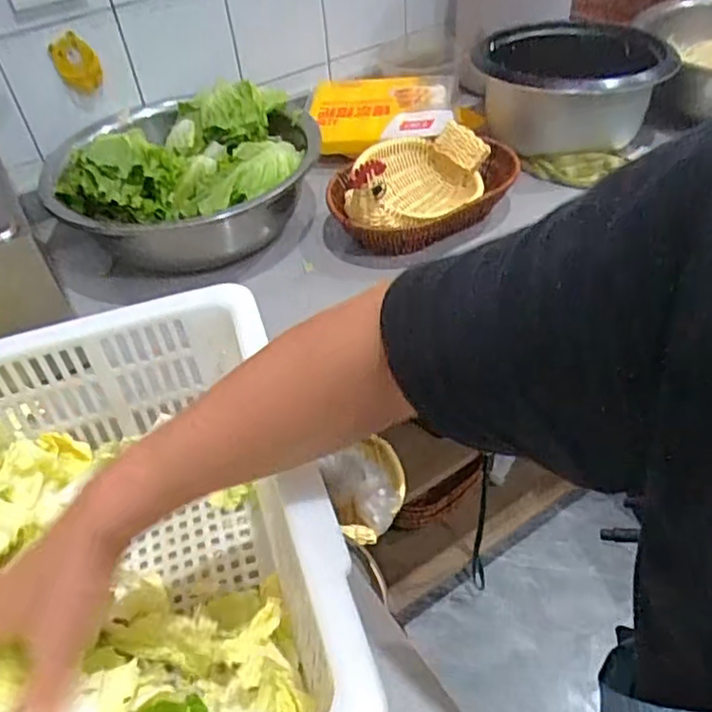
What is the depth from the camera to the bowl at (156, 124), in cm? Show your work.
Opposite edges: (43, 163), (316, 161)
Actual span across the line of sight ~ 34.1 cm
Span in the image = sqrt((316 - 43)**2 + (163 - 161)**2) = 273 px
Focal length ~ 640 px
Distance from the camera = focal length * actual span / span in the image = 640 * 34.1 / 273 = 79.9 cm
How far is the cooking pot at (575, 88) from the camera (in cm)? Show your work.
Opposite edges: (474, 69), (677, 54)
Actual span across the line of sight ~ 27.6 cm
Span in the image = sqrt((677 - 474)**2 + (69 - 54)**2) = 204 px
Distance from the camera = focal length * actual span / span in the image = 640 * 27.6 / 204 = 86.6 cm
